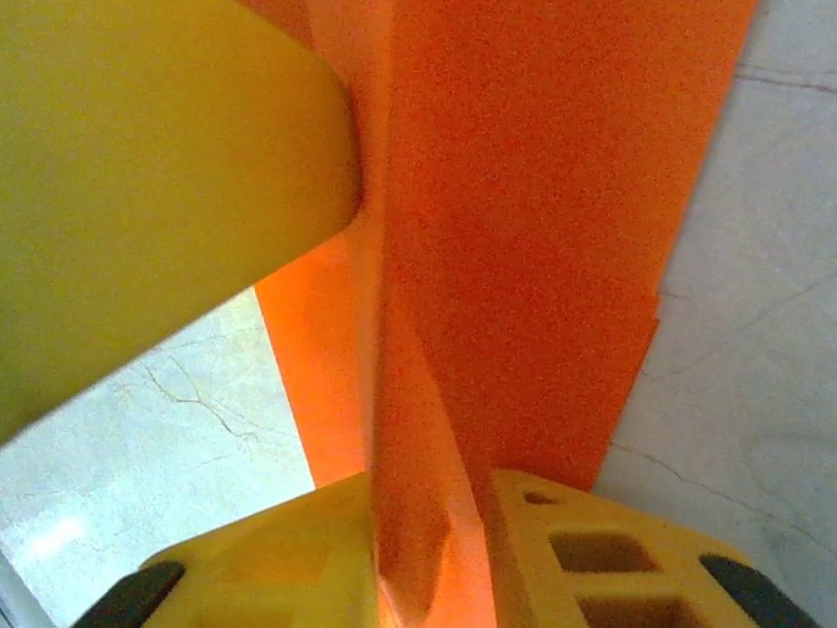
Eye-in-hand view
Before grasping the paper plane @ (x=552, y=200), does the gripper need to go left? no
